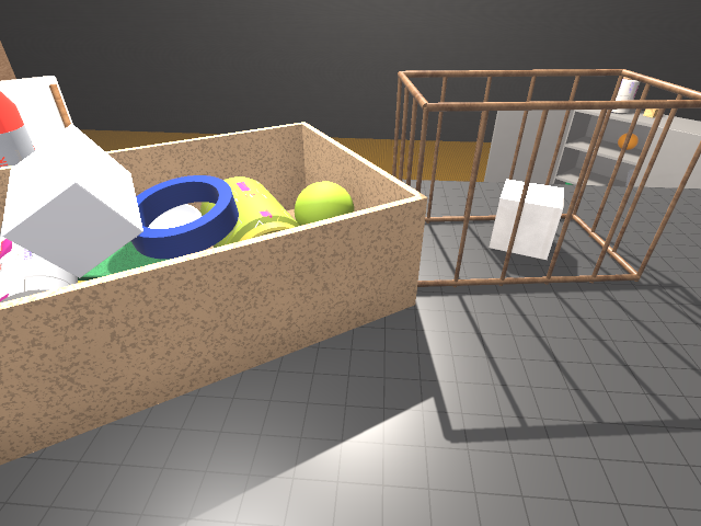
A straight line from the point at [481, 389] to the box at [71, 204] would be 14 inches long.
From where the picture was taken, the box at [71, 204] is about 12 inches away.
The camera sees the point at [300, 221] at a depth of 17 inches.
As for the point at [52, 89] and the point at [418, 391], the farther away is the point at [52, 89].
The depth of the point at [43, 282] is 13 inches.
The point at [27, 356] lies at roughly 10 inches from the camera.
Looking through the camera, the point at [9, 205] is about 13 inches away.
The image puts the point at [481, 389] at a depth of 13 inches.
